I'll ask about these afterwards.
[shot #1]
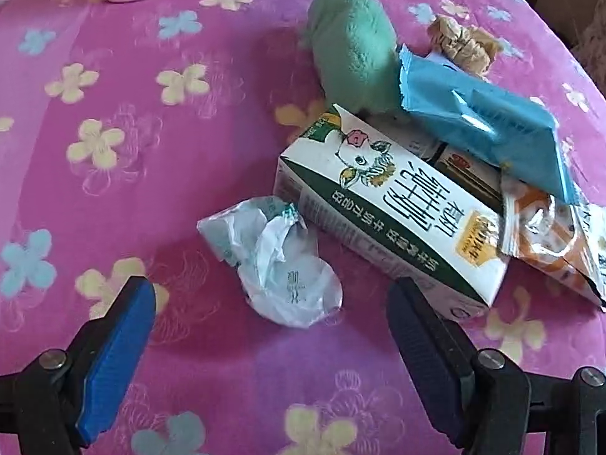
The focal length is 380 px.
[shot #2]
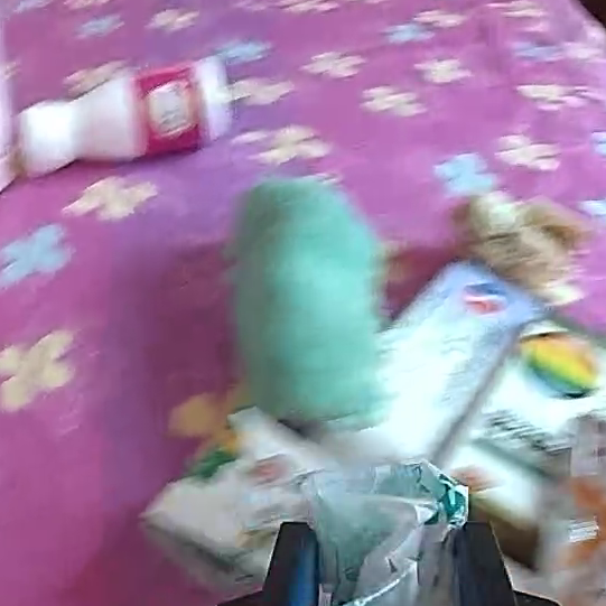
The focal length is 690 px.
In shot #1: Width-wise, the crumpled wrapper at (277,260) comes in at 0.061 meters.
